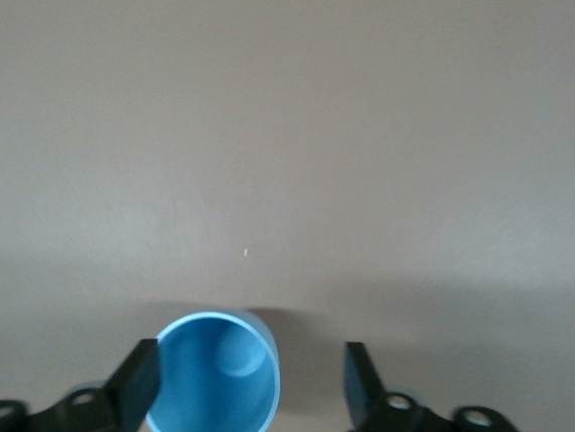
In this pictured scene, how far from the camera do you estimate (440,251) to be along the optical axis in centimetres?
32.1

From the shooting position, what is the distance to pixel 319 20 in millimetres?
345

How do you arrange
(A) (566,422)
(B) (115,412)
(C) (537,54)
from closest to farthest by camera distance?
(B) (115,412) → (A) (566,422) → (C) (537,54)

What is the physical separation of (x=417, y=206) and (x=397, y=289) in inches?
2.76

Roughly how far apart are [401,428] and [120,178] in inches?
11.92

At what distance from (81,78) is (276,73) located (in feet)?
0.570

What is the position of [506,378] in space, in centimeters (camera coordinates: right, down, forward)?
(17.3, 12.9, 31.0)

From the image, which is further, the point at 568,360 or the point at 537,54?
the point at 537,54

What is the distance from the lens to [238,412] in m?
0.254

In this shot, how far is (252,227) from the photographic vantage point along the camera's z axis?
326 millimetres

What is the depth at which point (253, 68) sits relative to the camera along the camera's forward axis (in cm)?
34.1

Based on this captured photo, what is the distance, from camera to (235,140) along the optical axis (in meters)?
0.334

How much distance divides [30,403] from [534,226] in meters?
0.438

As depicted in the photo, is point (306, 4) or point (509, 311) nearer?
point (509, 311)

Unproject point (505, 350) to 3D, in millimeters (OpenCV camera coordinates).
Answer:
(174, 107, 312)

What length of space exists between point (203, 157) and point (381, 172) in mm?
150

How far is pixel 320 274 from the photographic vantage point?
12.62 inches

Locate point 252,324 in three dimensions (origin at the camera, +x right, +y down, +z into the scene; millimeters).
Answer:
(-21, 63, 225)

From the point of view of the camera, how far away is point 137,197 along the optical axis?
1.083ft

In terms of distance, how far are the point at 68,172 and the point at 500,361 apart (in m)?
0.392

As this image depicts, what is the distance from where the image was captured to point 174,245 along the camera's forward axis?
325 mm

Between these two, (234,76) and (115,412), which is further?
(234,76)

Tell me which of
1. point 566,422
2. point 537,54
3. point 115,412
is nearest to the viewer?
point 115,412
